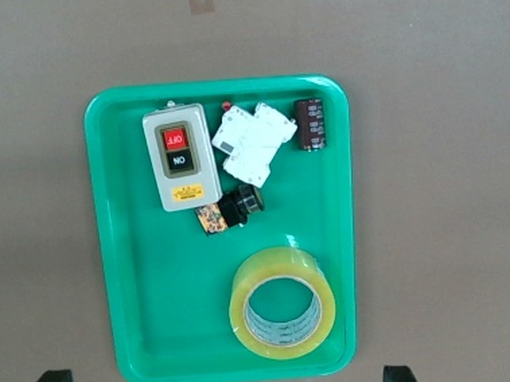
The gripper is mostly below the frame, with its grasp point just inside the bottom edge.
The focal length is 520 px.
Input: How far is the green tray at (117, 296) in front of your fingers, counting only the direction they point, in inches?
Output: 15.1in.
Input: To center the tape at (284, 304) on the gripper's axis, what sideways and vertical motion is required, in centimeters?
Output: 3.3cm to the right; 11.7cm down.
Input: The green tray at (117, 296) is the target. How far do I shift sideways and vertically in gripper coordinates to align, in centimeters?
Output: 14.6cm to the left; 9.5cm down.
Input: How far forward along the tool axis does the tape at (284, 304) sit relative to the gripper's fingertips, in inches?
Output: 16.6in.
